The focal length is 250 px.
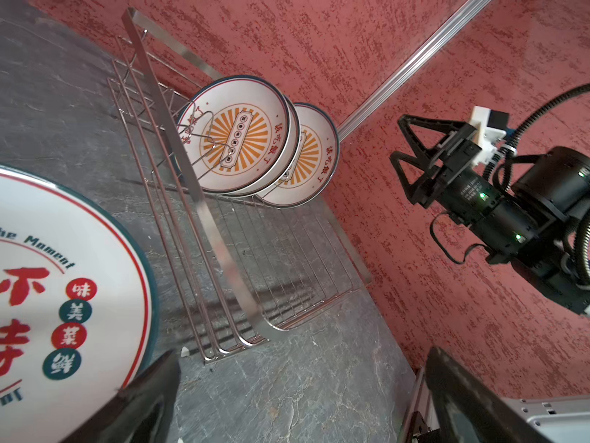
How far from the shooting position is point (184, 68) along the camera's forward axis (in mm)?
525

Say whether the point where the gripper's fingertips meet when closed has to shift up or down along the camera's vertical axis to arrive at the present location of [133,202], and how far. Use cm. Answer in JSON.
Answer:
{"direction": "up", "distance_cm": 7.0}

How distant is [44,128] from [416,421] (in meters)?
0.713

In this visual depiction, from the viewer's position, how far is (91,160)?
0.284 m

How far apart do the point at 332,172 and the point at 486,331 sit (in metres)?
0.594

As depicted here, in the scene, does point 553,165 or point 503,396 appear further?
point 503,396

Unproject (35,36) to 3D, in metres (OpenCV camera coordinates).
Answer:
(-0.328, -0.220, 0.325)

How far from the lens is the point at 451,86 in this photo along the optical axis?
74.6cm

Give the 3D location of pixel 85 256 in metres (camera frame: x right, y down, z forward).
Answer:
(-0.167, 0.026, 0.205)

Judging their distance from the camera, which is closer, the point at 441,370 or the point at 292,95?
the point at 441,370

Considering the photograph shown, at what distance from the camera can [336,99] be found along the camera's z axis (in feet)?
2.598

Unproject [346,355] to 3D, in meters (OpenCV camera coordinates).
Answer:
(0.095, 0.226, 0.448)

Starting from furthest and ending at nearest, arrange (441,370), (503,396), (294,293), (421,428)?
(503,396) → (421,428) → (294,293) → (441,370)

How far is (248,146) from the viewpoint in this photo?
1.184 ft

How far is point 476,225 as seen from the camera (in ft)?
1.001

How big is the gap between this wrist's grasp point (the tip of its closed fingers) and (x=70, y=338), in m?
0.175

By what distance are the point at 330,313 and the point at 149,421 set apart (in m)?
0.440

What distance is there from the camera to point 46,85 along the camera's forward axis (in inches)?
11.53

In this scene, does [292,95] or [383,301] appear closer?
[292,95]

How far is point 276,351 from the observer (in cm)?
32.8

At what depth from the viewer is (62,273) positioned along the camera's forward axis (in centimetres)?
19.0

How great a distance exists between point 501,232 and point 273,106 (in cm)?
33.5

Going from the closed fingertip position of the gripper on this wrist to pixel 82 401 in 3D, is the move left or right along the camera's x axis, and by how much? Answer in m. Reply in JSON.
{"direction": "left", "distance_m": 0.130}

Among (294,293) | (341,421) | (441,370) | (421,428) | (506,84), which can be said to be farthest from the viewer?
(506,84)

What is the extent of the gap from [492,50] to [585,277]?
73.7 centimetres

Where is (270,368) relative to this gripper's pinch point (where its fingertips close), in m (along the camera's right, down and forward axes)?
(-0.032, 0.117, 0.210)

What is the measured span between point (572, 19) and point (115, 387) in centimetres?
111.2
